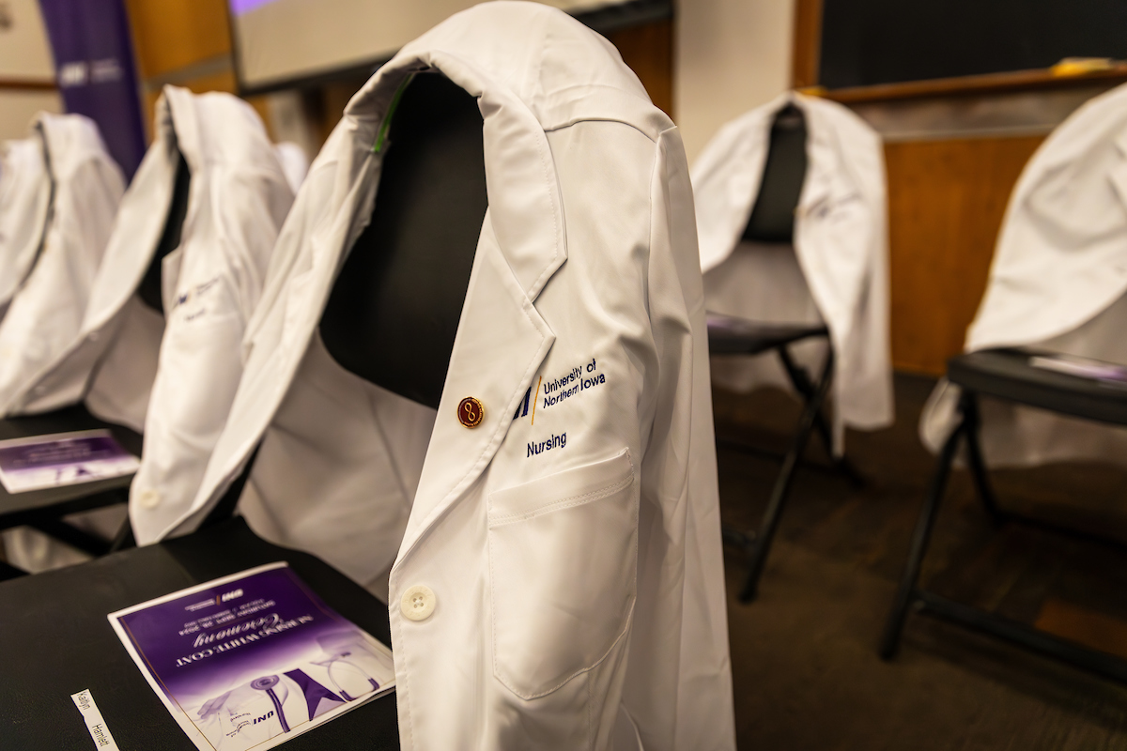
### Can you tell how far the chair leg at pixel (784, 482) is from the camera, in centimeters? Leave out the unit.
145.5

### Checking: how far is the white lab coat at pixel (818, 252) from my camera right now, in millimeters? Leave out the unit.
1533

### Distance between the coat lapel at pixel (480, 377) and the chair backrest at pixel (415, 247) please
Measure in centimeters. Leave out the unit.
16.8

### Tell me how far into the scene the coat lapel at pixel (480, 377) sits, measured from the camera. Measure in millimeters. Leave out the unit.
697

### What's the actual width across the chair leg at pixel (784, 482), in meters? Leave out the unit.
0.023

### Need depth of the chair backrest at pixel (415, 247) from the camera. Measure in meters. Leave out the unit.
0.801

